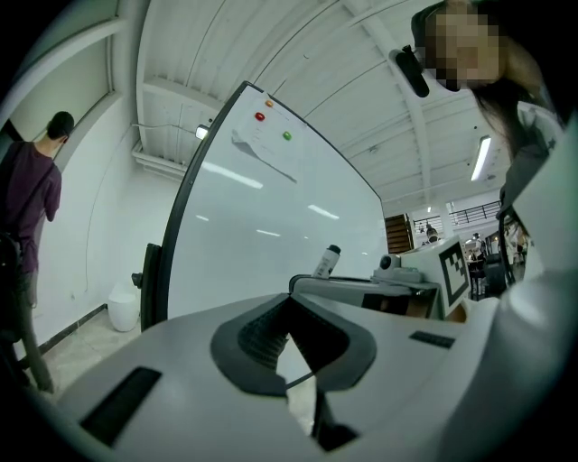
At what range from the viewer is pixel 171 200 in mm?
1191

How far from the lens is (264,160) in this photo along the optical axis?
0.213m

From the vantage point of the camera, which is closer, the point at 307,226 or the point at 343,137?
the point at 307,226

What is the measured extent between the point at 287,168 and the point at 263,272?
19.1 cm

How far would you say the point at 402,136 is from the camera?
938 mm

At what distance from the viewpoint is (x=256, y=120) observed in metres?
0.215

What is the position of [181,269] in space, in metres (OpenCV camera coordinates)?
(-0.115, 0.042, 0.120)

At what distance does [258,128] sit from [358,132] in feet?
4.275

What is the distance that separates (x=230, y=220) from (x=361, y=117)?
4.549 ft

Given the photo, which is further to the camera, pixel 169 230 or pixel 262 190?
pixel 262 190

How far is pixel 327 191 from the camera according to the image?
1.037 feet

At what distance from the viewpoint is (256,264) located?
0.179 meters

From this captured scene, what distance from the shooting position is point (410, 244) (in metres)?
2.266

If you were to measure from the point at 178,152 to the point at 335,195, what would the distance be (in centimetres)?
167.1

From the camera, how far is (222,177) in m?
0.166

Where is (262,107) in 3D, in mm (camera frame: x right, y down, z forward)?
(-57, -265, 233)

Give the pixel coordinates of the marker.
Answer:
(325, 263)

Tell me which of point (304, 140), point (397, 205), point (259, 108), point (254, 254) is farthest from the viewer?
point (397, 205)
